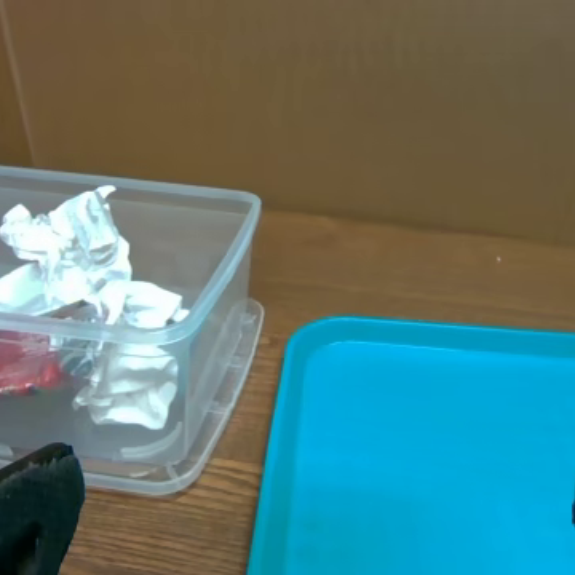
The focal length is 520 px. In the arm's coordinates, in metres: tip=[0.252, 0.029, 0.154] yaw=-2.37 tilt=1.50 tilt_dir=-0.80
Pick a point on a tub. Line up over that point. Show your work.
Tub: pixel (218, 304)
Spot straight below the gripper: below the picture
Error right in the picture ≈ -0.052 m
Error up in the picture ≈ 0.161 m
Picture right, in the arm's axes = (cos(yaw), sin(yaw)) = (cos(-2.37), sin(-2.37)) = (-0.717, -0.697)
Picture up, in the arm's axes = (-sin(yaw), cos(yaw)) = (0.697, -0.717)
Move = error right * picture right + error up * picture up = -0.052 * (-0.717, -0.697) + 0.161 * (0.697, -0.717) = (0.150, -0.079) m
New position = tip + move = (0.252, 0.029) + (0.150, -0.079) = (0.402, -0.050) m
Distance to move = sqrt(0.150^2 + (-0.079)^2) = 0.170 m
Lined up before the move (within 0.02 m)? 0.170 >= 0.02, so no
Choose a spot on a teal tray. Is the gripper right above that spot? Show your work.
Teal tray: pixel (489, 448)
Spot straight below the gripper: below the picture
Error right in the picture ≈ 0.114 m
Error up in the picture ≈ 0.165 m
Picture right, in the arm's axes = (cos(yaw), sin(yaw)) = (cos(-2.37), sin(-2.37)) = (-0.717, -0.697)
Picture up, in the arm's axes = (-sin(yaw), cos(yaw)) = (0.697, -0.717)
Move = error right * picture right + error up * picture up = 0.114 * (-0.717, -0.697) + 0.165 * (0.697, -0.717) = (0.033, -0.198) m
New position = tip + move = (0.252, 0.029) + (0.033, -0.198) = (0.285, -0.169) m
Distance to move = sqrt(0.033^2 + (-0.198)^2) = 0.201 m
Lined up (within 0.02 m)? 0.201 >= 0.02, so no
